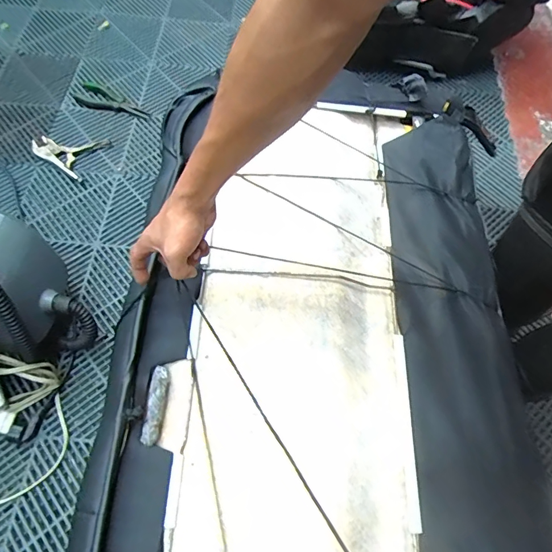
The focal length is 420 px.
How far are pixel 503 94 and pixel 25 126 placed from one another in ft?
4.11

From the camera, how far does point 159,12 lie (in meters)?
1.21

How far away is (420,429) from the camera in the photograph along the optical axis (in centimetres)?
56.7

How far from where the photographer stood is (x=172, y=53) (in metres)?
1.14

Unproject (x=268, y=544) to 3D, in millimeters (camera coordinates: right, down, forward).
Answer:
(-9, 309, 479)

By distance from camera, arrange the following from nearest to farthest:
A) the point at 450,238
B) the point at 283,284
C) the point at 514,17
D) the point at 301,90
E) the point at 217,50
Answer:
1. the point at 301,90
2. the point at 283,284
3. the point at 450,238
4. the point at 514,17
5. the point at 217,50

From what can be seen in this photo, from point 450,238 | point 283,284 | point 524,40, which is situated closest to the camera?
point 283,284

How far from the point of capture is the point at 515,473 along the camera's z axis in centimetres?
54.3

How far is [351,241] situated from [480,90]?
2.615ft

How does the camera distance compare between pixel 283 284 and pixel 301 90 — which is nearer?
pixel 301 90

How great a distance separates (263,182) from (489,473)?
0.53m

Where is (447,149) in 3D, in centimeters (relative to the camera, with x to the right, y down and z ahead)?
(31.2, -23.0, 76.3)

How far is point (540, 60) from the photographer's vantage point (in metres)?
1.25

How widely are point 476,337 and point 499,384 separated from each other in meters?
0.07

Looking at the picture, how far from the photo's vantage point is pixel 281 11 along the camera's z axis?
306mm

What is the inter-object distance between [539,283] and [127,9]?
1232 mm

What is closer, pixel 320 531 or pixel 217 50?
pixel 320 531

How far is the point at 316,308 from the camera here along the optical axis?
1.968ft

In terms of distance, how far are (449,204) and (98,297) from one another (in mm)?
692

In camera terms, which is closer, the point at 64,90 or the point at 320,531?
the point at 320,531

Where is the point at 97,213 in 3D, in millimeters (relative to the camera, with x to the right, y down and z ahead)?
(-400, -140, 933)

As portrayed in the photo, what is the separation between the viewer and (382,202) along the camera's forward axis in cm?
74.5

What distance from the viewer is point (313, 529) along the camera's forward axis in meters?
0.49
